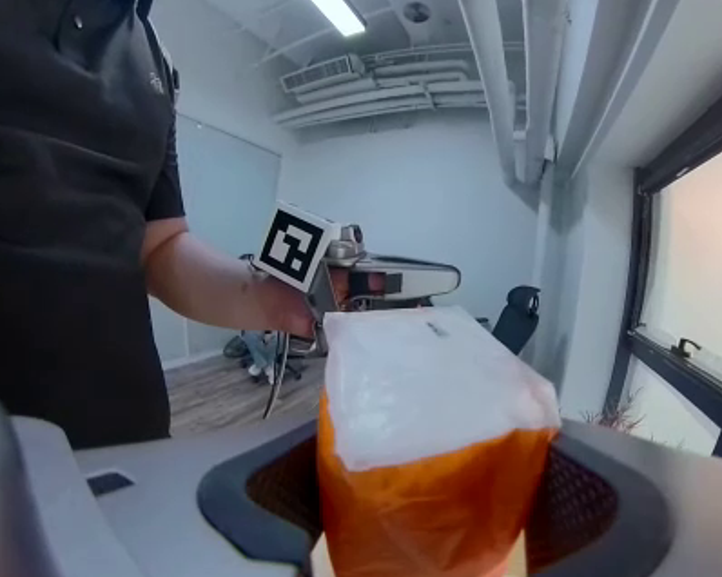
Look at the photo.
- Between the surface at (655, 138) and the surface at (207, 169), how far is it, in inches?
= 137.7
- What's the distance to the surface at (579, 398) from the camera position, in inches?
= 44.3
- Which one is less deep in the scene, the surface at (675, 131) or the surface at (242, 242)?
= surface at (675, 131)
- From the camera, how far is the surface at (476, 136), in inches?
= 90.9
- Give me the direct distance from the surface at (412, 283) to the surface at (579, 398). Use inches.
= 60.5
